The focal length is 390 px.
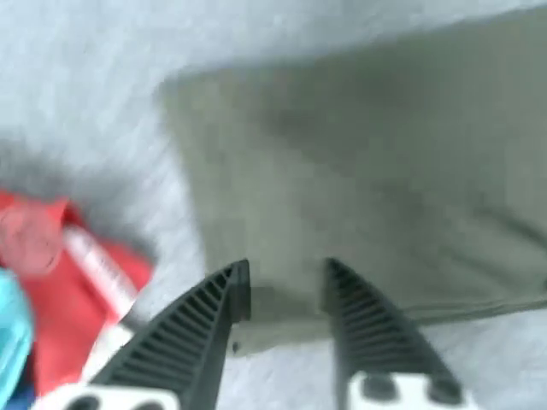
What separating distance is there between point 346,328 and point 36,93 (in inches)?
7.64

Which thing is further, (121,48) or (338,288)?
(121,48)

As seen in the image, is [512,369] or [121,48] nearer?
[121,48]

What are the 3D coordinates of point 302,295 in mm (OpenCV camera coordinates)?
(18, 50, 218)

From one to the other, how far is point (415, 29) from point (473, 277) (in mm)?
134

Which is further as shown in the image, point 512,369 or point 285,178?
point 512,369

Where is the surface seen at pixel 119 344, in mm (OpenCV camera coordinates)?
(-83, 75, 210)

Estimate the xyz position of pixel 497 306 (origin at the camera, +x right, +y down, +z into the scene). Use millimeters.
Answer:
(126, 56, 217)

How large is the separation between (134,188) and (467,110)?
0.18 m

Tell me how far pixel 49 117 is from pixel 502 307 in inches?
10.47

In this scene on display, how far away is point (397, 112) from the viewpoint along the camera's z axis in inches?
7.75

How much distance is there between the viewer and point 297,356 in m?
0.23

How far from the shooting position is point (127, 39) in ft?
0.63

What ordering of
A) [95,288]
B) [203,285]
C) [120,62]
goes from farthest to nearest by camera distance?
[120,62], [95,288], [203,285]

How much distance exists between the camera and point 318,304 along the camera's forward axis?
219 mm

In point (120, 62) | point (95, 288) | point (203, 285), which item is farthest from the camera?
point (120, 62)

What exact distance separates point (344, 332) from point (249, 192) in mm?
121

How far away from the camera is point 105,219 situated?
0.21m

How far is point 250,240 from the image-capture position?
21.2 centimetres

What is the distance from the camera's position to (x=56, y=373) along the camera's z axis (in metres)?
0.16

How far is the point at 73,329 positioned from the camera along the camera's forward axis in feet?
0.54

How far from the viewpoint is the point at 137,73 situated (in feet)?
0.64

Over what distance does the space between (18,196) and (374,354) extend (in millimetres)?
184
